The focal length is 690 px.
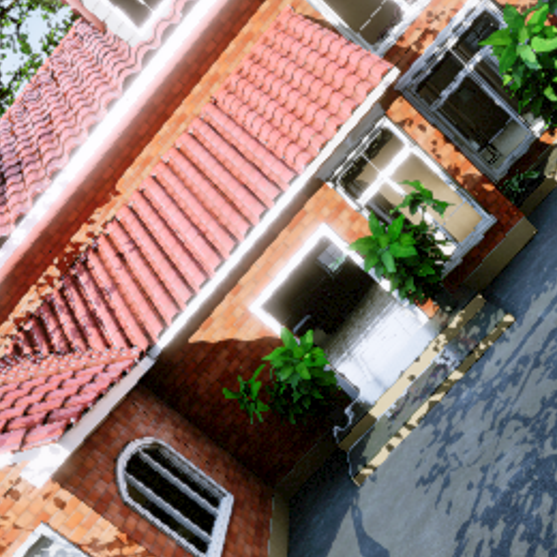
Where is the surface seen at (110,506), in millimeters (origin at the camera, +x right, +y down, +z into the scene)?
(-1772, 2463, 7295)

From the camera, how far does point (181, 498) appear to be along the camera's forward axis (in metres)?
13.3

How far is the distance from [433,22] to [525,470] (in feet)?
29.0

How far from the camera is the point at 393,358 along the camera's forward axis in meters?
10.7

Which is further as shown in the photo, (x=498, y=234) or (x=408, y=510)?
(x=498, y=234)

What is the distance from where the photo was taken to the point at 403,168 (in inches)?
490

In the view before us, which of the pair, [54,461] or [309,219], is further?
[309,219]

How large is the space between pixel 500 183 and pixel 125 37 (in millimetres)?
7012

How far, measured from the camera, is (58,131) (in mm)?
12892

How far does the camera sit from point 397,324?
12.1 meters

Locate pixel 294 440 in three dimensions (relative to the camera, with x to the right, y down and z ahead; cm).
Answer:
(29, 264, 1088)

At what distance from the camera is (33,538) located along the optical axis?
23.1 ft

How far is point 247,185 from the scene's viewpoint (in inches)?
427

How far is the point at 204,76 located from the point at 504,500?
919cm

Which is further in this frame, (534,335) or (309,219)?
(309,219)

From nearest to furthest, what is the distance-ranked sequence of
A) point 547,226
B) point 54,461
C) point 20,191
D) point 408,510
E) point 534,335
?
point 54,461, point 408,510, point 534,335, point 547,226, point 20,191

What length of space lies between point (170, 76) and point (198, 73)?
0.48 m

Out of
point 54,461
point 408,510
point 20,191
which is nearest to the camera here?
point 54,461

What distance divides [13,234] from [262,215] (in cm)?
461

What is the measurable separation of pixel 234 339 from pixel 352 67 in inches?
176

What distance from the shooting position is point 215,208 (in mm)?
11093

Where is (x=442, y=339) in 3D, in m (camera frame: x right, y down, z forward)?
(2.38, 0.90, 9.64)

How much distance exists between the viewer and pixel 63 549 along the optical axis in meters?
7.20
